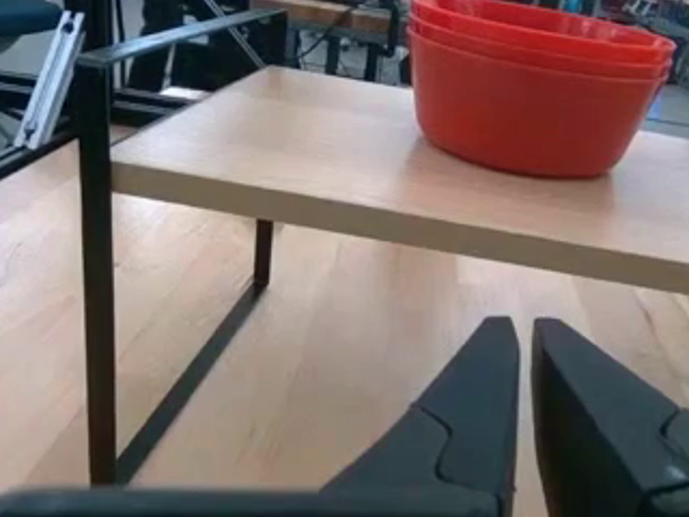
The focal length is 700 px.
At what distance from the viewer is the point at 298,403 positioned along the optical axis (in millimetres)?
379

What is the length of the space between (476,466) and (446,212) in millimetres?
191

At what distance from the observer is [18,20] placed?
108.54 inches

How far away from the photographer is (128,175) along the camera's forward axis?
10.17 inches

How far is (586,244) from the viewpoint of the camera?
23.4 centimetres

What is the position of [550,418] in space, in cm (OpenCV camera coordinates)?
(2.7, 2.1, 8.9)

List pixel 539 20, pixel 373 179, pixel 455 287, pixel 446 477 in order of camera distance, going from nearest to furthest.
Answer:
pixel 446 477, pixel 373 179, pixel 539 20, pixel 455 287

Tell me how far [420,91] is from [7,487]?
0.800 ft

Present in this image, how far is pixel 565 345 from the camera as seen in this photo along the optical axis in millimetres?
89

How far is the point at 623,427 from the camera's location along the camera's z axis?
0.067 meters

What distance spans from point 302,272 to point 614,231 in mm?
300

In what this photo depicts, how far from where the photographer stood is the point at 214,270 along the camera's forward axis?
506 millimetres

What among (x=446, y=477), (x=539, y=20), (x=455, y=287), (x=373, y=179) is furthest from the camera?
(x=455, y=287)

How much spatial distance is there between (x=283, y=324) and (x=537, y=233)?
24.2cm

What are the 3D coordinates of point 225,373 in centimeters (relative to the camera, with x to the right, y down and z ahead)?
(-6.4, 6.3, 39.9)

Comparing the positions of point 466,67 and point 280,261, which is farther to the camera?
point 280,261

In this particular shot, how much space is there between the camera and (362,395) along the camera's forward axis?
390 millimetres

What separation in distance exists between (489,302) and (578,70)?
0.260m

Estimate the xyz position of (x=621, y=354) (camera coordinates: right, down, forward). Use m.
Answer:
(0.187, 0.065, 0.450)

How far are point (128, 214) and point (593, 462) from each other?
1.786 ft

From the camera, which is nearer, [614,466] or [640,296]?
[614,466]

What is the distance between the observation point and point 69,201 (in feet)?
1.976

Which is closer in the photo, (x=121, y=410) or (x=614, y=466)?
(x=614, y=466)
